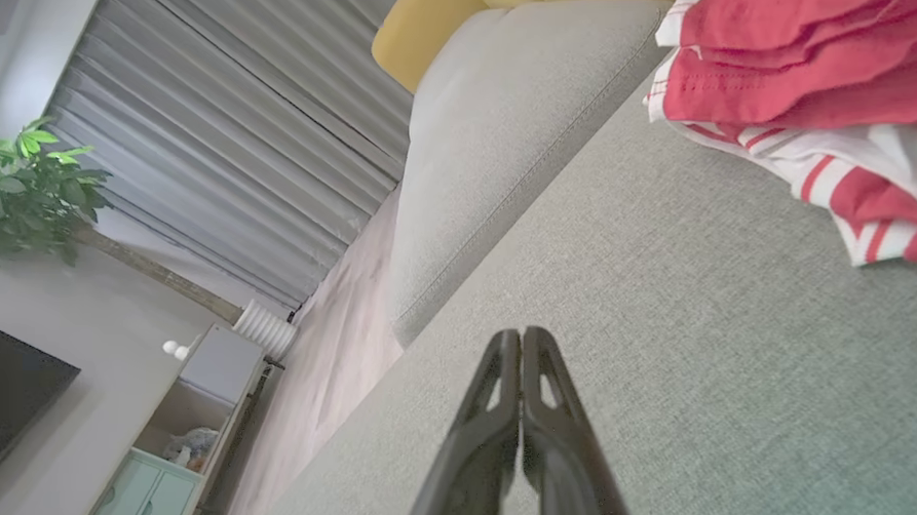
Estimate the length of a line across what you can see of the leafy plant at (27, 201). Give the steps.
True size ~ 67.8 cm
Opposite edges: (26, 127), (28, 251)
Size in the image = sqrt((28 - 26)**2 + (251 - 127)**2) = 124 px
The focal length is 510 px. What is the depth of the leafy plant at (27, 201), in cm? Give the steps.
Distance = focal length * true size / size in the image = 510 * 67.8 / 124 = 278.9 cm
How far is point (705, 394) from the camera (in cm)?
17.1
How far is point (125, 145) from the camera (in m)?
3.28
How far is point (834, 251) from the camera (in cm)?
16.4
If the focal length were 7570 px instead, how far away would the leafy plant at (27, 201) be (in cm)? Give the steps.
Distance = focal length * true size / size in the image = 7570 * 67.8 / 124 = 4139.1 cm
